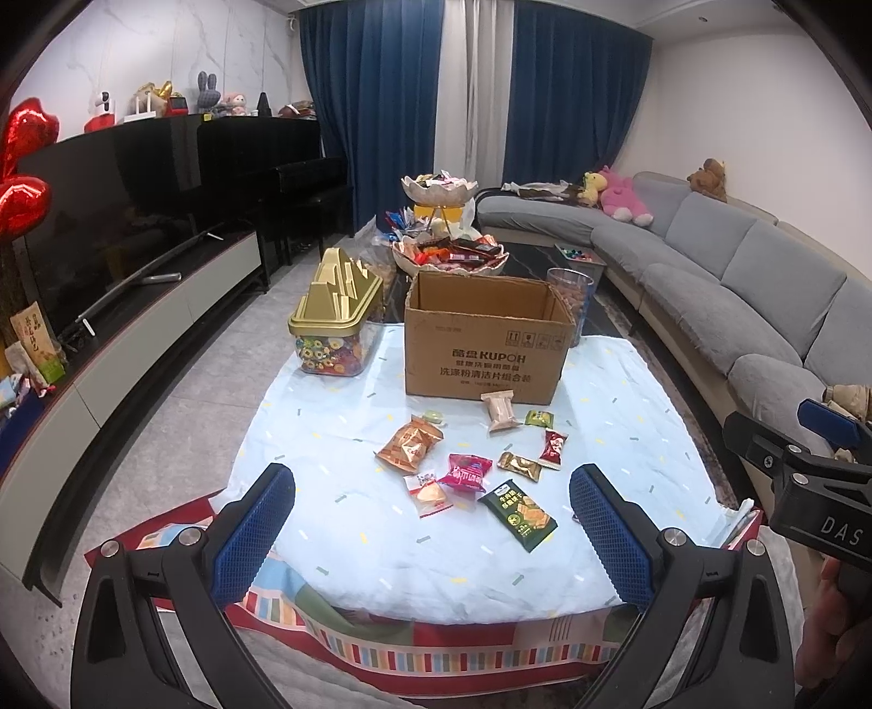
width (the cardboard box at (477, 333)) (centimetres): 22.8
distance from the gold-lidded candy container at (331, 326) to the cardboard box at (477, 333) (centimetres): 22.4
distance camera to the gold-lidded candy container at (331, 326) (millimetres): 500
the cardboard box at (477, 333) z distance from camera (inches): 17.4
